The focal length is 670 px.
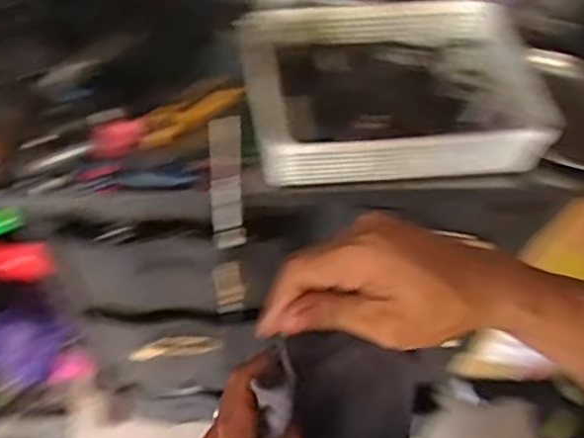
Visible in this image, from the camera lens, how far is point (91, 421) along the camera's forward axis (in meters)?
1.464

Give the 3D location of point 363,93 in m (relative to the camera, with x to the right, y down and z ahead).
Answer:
(0.093, -0.165, 0.889)

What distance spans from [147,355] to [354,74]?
508 millimetres

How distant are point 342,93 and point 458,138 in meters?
0.186

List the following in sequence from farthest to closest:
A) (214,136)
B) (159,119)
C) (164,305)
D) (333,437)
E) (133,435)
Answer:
(133,435) > (164,305) > (159,119) > (214,136) > (333,437)

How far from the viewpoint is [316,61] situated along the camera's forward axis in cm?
90.2

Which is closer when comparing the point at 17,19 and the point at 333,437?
the point at 333,437

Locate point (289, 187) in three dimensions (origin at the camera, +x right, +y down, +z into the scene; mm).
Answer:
(-4, -38, 803)

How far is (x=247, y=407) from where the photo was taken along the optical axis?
0.382 m

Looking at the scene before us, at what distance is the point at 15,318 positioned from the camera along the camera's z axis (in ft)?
4.068

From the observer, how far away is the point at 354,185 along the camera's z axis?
2.646 feet

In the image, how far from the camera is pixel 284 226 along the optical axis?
82.0 centimetres

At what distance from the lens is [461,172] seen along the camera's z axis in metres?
0.820

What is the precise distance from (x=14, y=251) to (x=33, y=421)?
41.5cm

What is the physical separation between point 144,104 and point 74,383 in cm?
83.6

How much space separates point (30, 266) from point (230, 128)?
74.7cm

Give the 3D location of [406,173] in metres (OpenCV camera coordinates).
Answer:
(0.134, -0.054, 0.801)

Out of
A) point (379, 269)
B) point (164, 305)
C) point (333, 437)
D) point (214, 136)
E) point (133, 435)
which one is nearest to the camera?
point (379, 269)

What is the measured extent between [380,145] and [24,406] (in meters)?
1.098

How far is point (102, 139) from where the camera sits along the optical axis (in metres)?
0.827

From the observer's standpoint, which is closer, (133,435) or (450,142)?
(450,142)

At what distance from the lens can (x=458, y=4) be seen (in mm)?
906

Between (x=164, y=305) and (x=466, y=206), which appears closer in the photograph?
(x=466, y=206)
